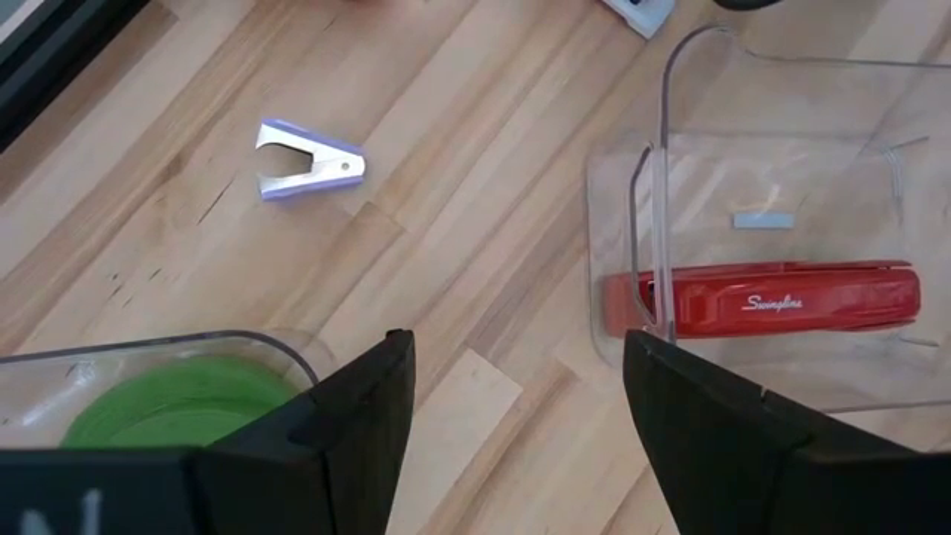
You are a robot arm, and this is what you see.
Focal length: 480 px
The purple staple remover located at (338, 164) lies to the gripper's left.
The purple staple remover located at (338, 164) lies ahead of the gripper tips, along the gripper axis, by 163 millimetres.
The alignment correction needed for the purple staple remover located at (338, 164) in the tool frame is 86 millimetres left and 22 millimetres up.
